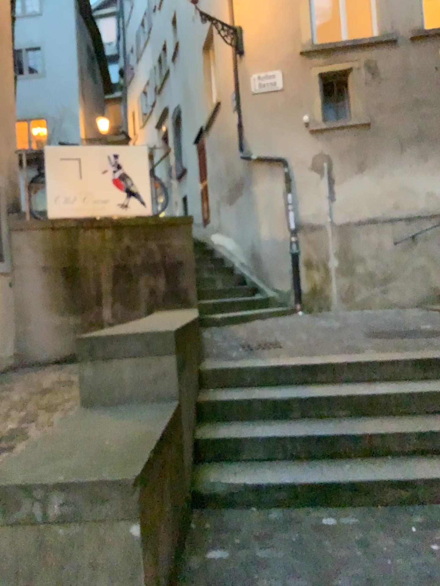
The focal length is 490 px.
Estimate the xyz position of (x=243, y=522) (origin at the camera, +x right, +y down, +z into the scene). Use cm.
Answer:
(12, 118, 247)

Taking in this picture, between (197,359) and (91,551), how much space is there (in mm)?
2122

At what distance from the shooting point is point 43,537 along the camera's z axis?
1409 millimetres

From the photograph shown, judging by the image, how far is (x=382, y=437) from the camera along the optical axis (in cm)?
292

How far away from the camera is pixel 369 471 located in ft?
8.87

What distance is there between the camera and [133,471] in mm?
1503

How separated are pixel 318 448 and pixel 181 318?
1.19 meters

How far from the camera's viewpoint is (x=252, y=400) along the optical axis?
3283 mm

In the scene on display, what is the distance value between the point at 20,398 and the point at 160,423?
92.7 inches

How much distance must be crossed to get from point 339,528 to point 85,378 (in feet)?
4.65

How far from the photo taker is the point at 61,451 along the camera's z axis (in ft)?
5.62

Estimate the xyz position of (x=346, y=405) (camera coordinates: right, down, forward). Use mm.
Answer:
(820, 766, 3189)

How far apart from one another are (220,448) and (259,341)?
181 centimetres

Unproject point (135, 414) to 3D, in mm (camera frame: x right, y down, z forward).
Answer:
(-365, 557, 2154)

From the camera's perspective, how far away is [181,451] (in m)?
2.62

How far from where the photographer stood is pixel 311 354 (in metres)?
3.82

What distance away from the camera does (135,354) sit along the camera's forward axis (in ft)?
7.91

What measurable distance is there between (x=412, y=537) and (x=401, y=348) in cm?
176
